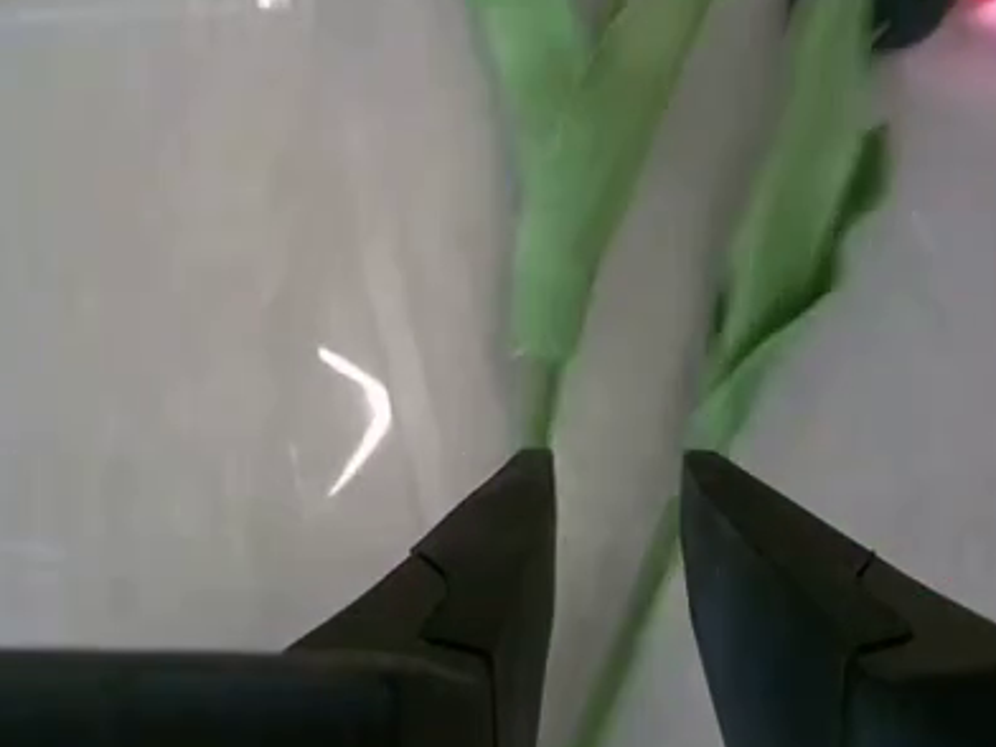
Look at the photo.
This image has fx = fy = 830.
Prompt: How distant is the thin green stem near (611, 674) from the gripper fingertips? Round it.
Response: 4 centimetres

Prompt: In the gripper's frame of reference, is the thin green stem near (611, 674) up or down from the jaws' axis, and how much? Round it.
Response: down 4 centimetres

